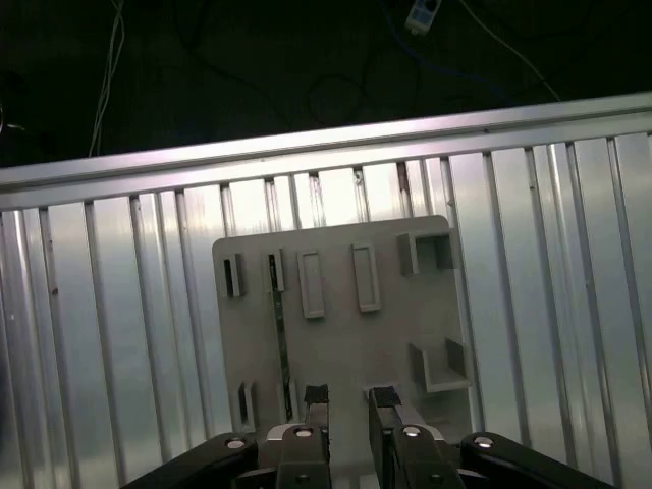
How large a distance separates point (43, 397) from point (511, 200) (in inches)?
17.70

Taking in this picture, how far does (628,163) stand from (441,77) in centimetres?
94.8

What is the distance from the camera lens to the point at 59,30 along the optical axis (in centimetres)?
118.2

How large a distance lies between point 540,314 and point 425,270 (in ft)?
0.381

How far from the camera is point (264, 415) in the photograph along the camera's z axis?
0.346 meters

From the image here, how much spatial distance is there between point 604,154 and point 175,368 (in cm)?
43.6

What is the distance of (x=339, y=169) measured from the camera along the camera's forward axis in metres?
0.362

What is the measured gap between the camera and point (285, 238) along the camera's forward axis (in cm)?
35.0

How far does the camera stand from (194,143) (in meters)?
1.175

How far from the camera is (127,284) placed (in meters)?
0.351

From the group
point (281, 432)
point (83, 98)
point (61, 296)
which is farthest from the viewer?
point (83, 98)

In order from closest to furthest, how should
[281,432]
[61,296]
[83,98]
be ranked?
[281,432] < [61,296] < [83,98]

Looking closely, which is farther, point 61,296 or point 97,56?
point 97,56

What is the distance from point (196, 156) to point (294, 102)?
2.968 feet

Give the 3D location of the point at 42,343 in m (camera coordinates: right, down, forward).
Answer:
(-0.246, 0.082, 0.345)

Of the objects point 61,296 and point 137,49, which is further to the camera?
point 137,49

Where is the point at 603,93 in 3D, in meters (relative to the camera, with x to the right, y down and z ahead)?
(0.862, -0.485, 1.235)

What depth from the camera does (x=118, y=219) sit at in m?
0.352

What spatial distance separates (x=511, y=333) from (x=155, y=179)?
1.142 ft

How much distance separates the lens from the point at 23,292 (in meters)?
0.346

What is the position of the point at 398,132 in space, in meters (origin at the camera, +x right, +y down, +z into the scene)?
(0.066, -0.105, 0.363)

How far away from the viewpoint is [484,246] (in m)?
0.365

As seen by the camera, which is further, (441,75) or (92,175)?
(441,75)
